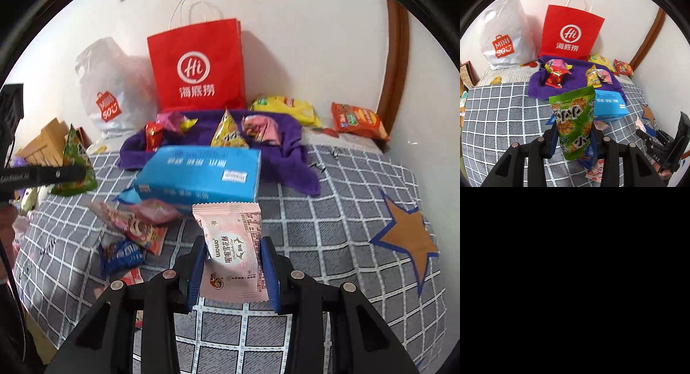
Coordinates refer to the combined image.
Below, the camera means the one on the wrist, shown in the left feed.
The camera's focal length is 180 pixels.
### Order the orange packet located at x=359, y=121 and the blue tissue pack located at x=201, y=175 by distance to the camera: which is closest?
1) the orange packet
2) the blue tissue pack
2)

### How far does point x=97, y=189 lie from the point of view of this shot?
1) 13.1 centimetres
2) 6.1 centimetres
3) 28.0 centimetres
3)

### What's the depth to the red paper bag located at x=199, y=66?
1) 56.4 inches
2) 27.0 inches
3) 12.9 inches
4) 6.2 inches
3)

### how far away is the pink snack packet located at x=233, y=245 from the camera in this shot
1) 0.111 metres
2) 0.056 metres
1)

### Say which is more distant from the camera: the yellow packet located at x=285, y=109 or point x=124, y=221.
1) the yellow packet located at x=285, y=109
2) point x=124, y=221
1)

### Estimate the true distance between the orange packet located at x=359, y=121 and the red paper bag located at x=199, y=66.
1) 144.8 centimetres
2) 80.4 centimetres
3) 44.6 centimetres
3)

